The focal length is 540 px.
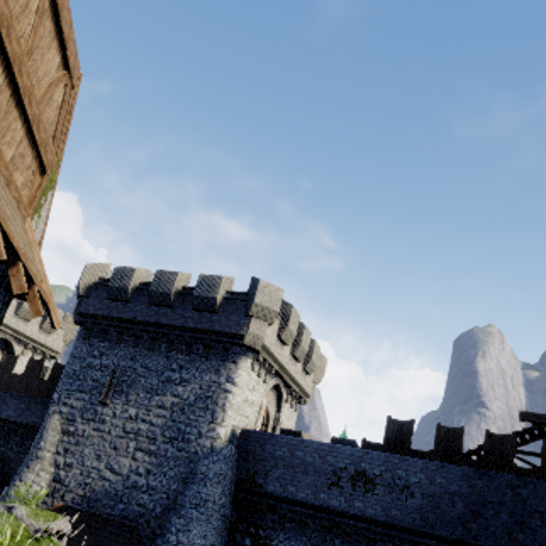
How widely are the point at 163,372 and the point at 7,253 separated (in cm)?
1828

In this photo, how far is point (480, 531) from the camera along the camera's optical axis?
18718mm

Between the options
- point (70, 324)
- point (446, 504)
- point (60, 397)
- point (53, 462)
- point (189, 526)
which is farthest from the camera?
point (70, 324)

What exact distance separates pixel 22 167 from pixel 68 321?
34.3 metres

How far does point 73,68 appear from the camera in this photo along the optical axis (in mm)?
10393

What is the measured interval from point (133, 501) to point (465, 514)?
13804mm

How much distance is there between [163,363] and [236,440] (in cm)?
512

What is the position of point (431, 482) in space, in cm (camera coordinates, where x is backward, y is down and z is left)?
(-2023, 802, -601)

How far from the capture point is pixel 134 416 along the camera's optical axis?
2523 cm

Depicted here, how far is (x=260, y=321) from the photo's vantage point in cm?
2523

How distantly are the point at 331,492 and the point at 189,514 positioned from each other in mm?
5951

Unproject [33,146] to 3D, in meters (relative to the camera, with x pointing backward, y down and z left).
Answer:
(-9.79, -2.22, 4.29)

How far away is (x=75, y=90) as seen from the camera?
10.8 metres

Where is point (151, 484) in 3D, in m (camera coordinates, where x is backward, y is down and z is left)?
(-23.42, 9.39, 5.37)

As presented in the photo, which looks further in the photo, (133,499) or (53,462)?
(53,462)

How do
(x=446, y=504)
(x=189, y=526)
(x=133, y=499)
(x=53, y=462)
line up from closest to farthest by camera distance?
(x=446, y=504), (x=189, y=526), (x=133, y=499), (x=53, y=462)

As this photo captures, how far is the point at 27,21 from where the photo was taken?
8.28m

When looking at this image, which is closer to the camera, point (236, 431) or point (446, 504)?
point (446, 504)

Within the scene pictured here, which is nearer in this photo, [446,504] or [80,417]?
[446,504]

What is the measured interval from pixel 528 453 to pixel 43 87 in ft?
71.7

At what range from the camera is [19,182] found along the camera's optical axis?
9651 mm

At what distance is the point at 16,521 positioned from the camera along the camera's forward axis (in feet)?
43.1

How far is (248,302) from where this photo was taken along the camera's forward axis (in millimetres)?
25590
